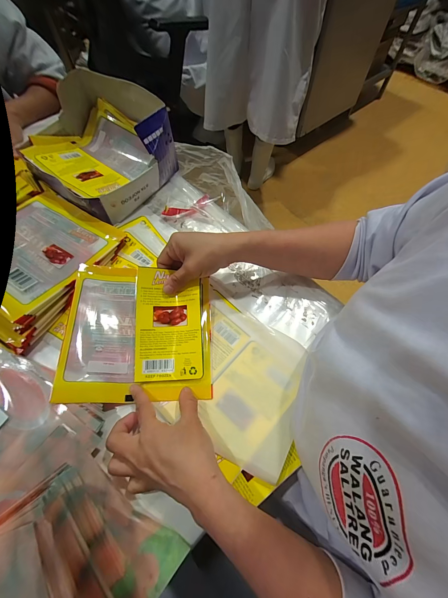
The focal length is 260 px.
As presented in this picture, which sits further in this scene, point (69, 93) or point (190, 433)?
point (69, 93)

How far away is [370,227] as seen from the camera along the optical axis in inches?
12.70

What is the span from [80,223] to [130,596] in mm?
435

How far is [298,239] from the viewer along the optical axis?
0.33m

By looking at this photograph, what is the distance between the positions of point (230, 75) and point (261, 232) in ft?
2.91

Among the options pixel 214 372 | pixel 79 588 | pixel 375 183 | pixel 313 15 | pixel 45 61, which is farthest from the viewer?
pixel 375 183

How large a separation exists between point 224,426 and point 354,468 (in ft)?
0.49

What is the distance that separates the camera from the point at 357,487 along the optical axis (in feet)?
0.56

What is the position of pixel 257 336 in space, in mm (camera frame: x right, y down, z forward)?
(43, 49, 343)

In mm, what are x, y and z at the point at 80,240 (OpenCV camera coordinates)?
(-208, -85, 384)

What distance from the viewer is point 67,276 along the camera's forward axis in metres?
0.35

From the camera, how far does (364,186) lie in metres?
1.55

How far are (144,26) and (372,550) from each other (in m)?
1.57

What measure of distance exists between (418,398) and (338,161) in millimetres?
1789

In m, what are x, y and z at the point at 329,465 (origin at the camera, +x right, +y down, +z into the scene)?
(0.079, 0.125, 0.198)

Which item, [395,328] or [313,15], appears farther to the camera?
[313,15]

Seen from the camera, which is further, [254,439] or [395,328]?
[254,439]

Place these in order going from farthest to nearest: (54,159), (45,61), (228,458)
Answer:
(45,61)
(54,159)
(228,458)

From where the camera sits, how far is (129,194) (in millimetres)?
412

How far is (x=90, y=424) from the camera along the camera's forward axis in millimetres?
278

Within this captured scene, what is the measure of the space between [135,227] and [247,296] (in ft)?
0.69

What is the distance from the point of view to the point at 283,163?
5.216ft

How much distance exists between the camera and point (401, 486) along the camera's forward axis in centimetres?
14.7
